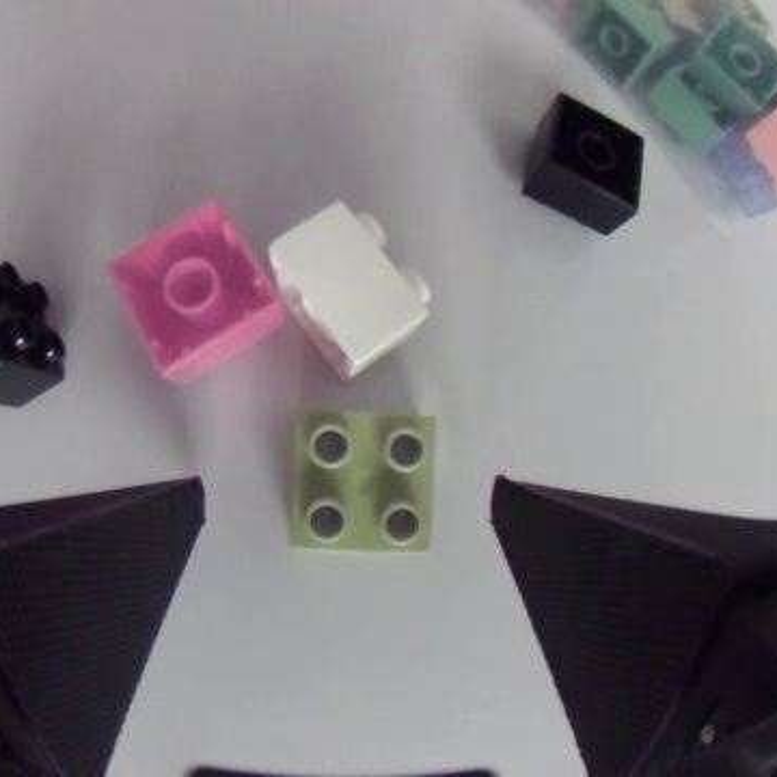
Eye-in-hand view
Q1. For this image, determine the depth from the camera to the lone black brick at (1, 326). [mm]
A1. Estimated at 93 millimeters.

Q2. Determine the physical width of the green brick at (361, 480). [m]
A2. Close to 0.030 meters.

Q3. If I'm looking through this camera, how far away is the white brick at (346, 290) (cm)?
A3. The white brick at (346, 290) sits about 10.0 centimeters away.

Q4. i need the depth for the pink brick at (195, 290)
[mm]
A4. Somewhere near 110 millimeters.

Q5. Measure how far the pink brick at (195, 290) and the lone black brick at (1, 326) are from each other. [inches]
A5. Somewhere around 1.9 inches.

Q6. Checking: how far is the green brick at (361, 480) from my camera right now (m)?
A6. Maybe 0.103 meters.

